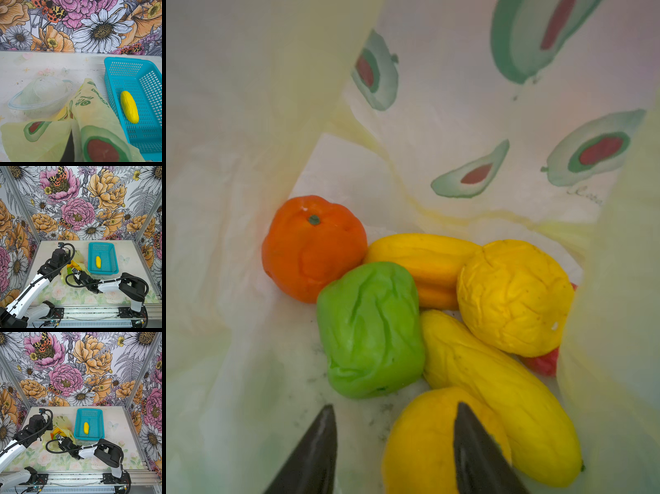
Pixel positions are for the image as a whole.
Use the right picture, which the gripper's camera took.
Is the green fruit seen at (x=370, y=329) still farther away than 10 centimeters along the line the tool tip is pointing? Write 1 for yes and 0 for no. 0
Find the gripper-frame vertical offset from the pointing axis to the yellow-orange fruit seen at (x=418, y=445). Down by 3.4 centimeters
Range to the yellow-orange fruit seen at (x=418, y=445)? 12.1 centimeters
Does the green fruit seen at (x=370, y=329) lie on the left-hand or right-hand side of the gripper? Left
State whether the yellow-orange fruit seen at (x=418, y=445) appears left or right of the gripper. Right
